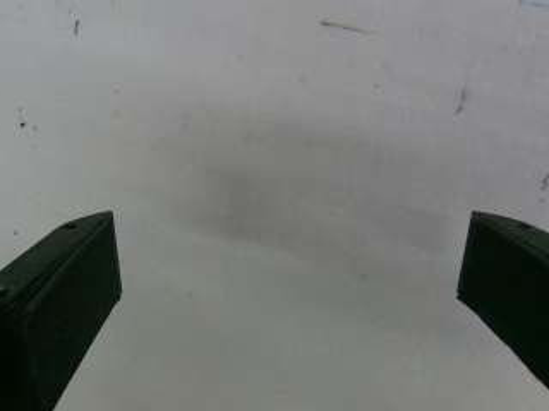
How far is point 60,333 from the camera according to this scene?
6.5 cm

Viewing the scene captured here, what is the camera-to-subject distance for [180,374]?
0.443 feet

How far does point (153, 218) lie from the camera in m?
0.128

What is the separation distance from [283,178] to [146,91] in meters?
0.055

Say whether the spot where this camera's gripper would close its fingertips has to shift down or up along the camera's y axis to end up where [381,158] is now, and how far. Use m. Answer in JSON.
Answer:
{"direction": "up", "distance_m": 0.020}

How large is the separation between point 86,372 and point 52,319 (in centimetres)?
9.9

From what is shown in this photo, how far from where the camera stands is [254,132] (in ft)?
0.387

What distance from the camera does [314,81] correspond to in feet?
0.370

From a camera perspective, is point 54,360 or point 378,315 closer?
point 54,360

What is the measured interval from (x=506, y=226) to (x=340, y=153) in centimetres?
4.9

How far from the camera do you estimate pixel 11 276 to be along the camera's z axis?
6.1 centimetres

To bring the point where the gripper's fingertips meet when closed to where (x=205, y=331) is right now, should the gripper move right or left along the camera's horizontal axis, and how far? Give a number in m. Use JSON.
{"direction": "left", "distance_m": 0.027}

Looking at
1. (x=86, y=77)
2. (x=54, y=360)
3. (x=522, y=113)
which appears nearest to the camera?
(x=54, y=360)

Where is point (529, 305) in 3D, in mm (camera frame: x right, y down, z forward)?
(49, 19, 75)

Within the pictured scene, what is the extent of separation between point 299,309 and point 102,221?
69 millimetres

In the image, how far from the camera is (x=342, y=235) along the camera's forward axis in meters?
0.118

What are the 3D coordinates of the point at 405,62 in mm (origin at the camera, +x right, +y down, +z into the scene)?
(37, -41, 108)

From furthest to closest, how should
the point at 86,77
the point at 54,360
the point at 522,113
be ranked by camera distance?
1. the point at 86,77
2. the point at 522,113
3. the point at 54,360

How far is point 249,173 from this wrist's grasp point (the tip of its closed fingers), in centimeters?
2.1

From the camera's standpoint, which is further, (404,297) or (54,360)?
(404,297)

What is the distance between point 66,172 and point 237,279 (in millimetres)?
74

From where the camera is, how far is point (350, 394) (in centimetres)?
12.5

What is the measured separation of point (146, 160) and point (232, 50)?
4.6 cm

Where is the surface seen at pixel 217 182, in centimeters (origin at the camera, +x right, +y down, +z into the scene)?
(-1.9, -0.8, 12.2)

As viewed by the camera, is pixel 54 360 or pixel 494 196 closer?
pixel 54 360

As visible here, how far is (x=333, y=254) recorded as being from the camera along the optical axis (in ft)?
0.391

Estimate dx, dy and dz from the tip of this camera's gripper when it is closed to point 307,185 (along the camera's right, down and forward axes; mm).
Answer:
(8, -13, 5)
